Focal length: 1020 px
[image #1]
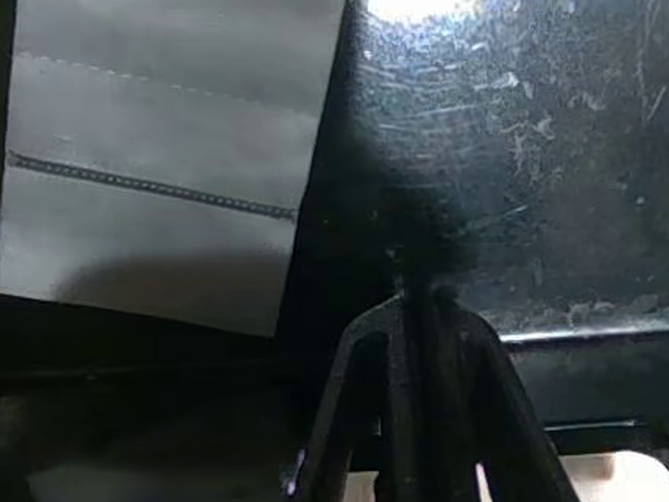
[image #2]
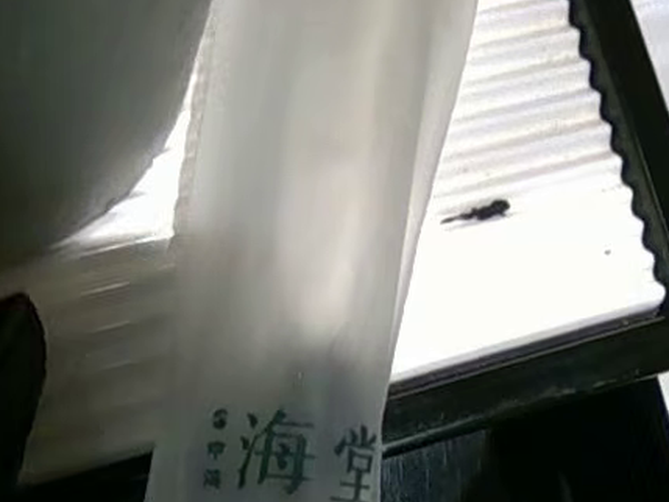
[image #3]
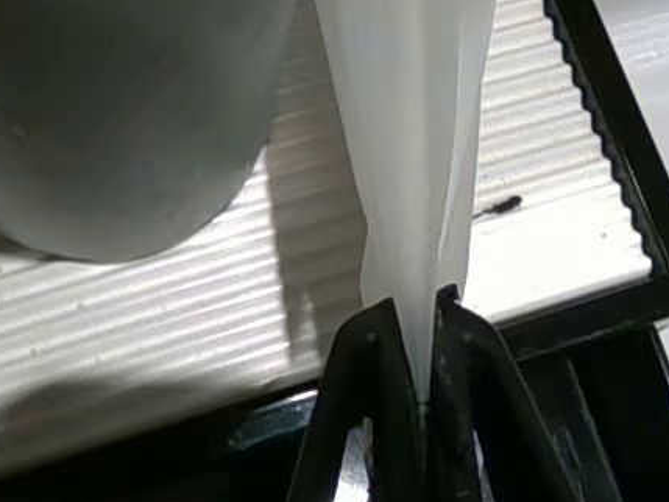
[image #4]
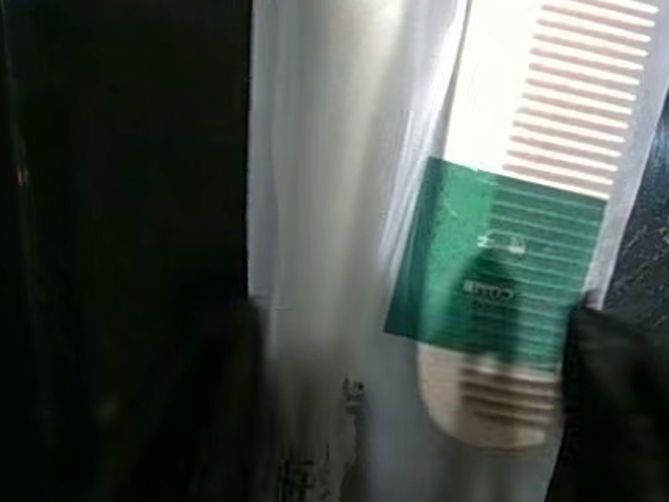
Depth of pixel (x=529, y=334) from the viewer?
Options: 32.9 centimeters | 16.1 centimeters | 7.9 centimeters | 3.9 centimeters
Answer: 16.1 centimeters
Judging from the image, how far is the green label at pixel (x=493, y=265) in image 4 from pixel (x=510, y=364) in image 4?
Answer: 1.6 centimeters
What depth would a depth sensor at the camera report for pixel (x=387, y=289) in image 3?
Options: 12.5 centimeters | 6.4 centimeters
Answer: 12.5 centimeters
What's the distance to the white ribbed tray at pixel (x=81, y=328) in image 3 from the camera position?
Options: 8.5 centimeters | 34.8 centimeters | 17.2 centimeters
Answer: 17.2 centimeters
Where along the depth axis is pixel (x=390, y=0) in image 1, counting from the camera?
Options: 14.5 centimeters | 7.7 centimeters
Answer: 14.5 centimeters
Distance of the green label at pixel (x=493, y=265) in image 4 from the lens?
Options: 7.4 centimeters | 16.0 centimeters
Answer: 16.0 centimeters
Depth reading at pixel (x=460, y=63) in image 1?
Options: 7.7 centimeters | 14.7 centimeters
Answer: 14.7 centimeters
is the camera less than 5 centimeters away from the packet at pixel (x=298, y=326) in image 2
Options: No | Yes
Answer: No
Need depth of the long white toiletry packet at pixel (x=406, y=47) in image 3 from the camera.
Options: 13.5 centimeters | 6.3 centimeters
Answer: 13.5 centimeters
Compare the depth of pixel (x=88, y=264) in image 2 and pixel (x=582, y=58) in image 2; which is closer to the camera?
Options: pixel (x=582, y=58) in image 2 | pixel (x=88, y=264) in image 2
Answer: pixel (x=88, y=264) in image 2
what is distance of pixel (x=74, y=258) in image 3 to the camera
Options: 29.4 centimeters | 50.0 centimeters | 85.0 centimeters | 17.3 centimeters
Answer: 17.3 centimeters
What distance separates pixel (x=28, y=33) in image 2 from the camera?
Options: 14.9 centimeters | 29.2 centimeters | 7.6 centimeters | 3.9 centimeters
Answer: 7.6 centimeters
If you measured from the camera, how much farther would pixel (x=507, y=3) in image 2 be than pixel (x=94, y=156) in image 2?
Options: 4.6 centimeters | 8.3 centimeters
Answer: 4.6 centimeters
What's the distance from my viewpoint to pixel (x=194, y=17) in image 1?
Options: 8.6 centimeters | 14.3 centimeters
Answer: 14.3 centimeters
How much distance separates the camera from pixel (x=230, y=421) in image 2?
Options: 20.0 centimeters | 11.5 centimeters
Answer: 11.5 centimeters
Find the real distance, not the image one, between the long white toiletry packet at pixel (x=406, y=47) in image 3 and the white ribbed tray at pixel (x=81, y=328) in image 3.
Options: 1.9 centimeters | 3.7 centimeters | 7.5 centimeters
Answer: 7.5 centimeters
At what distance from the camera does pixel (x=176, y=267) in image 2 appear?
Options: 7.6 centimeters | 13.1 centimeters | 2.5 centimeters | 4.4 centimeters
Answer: 13.1 centimeters
